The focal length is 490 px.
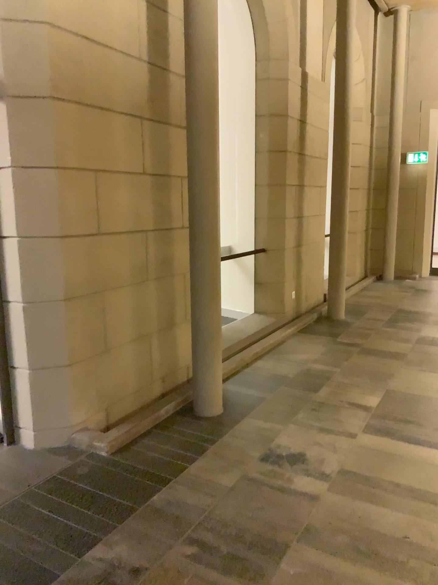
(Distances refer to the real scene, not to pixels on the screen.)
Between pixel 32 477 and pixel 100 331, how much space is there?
3.22 feet

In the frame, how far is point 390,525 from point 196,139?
2.43 m

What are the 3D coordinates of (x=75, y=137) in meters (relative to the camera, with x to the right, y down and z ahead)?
(-0.86, -0.90, 2.94)

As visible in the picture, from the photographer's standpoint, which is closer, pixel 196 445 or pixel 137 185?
pixel 196 445

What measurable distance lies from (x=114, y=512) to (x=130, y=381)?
1.27 meters

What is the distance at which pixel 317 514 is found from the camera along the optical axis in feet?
7.80

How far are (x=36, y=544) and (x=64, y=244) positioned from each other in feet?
5.25

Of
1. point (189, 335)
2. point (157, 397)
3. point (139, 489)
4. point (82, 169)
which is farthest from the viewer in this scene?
point (157, 397)

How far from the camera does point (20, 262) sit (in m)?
2.86

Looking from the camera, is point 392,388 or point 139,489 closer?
point 139,489

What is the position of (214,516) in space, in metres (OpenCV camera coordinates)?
(-0.02, 1.11, 2.35)

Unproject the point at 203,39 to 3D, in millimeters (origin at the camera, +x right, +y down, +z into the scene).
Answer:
(-93, -1524, 3008)

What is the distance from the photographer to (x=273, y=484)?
8.59 feet

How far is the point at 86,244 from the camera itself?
3.10m

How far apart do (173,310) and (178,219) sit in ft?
2.35

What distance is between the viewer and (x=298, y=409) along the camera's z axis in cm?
356

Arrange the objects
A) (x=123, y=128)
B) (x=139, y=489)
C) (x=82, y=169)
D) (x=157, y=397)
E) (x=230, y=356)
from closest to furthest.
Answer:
(x=139, y=489) → (x=82, y=169) → (x=123, y=128) → (x=157, y=397) → (x=230, y=356)

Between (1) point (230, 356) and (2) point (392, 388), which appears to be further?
(1) point (230, 356)

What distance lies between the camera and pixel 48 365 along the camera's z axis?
299cm

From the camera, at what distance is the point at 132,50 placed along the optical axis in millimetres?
3299

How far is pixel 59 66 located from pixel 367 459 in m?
2.90

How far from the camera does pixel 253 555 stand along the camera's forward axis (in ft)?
6.93

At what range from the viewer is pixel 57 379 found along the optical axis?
119 inches
